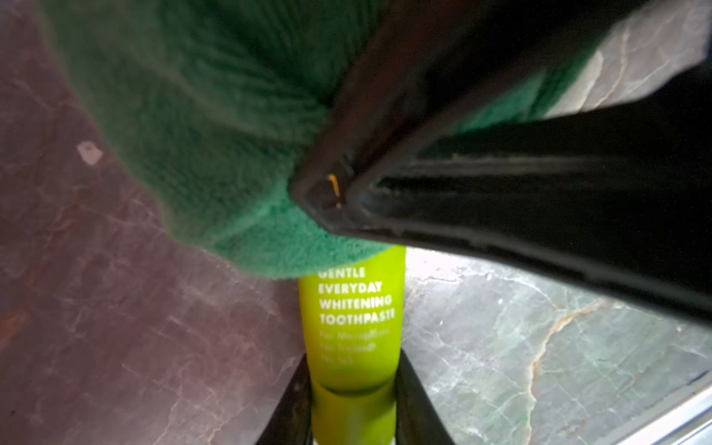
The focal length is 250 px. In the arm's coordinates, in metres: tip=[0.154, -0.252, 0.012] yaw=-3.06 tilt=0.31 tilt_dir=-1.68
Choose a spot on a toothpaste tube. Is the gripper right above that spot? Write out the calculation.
Toothpaste tube: at (353, 327)
Going straight down, the gripper lands at: (353, 362)
Offset right in the image ≈ -0.002 m
Offset up in the image ≈ 0.026 m
Image right, in the arm's axes = (cos(yaw), sin(yaw)) = (cos(-3.06), sin(-3.06)) = (-0.997, -0.082)
Image up, in the arm's axes = (-sin(yaw), cos(yaw)) = (0.082, -0.997)
Move = offset right × image right + offset up × image up = -0.002 × (-0.997, -0.082) + 0.026 × (0.082, -0.997) = (0.004, -0.026) m
New position = tip + move = (0.154, -0.252) + (0.004, -0.026) = (0.158, -0.278) m
Distance to move = √(0.004² + (-0.026)²) = 0.026 m
Lined up (within 0.02 m)? 0.026 ≥ 0.02, so no
